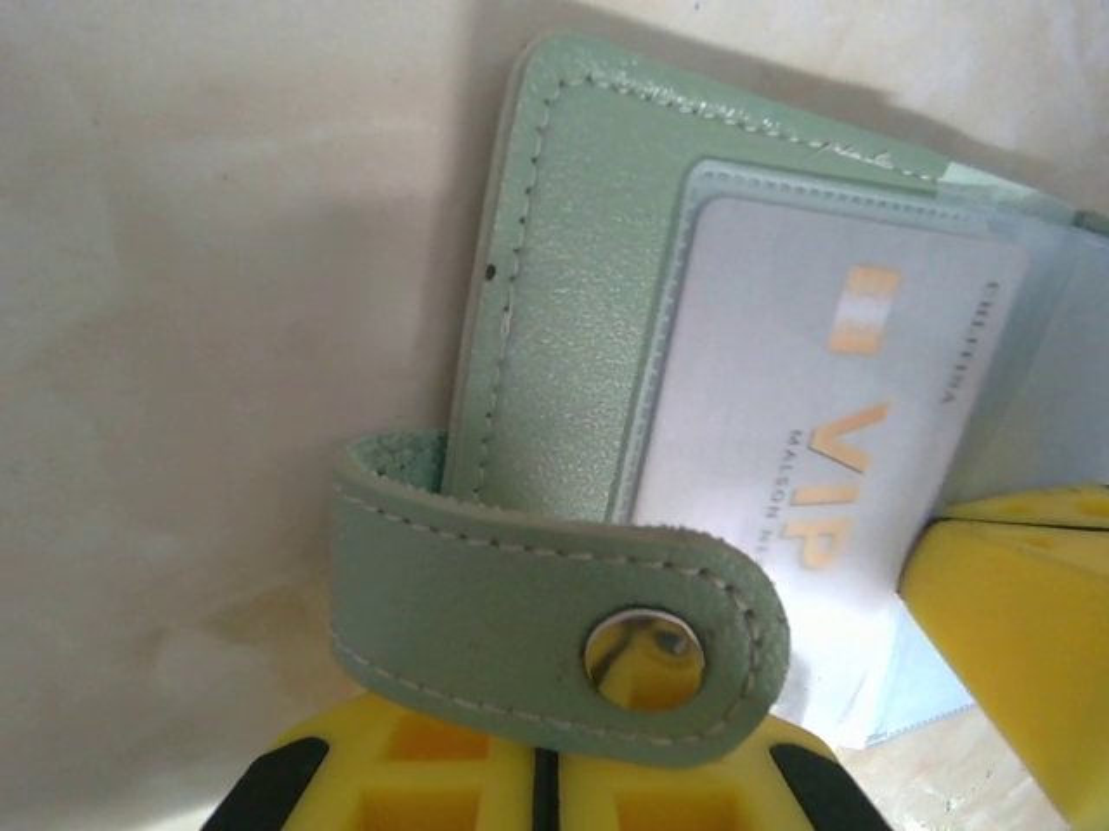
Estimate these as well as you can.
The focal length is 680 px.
the strap long side:
4.0 centimeters.
the strap distance from viewpoint:
5.6 centimeters.
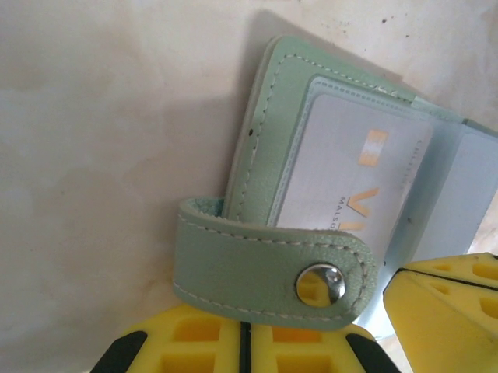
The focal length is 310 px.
the strap distance from viewpoint:
6.3 centimeters.
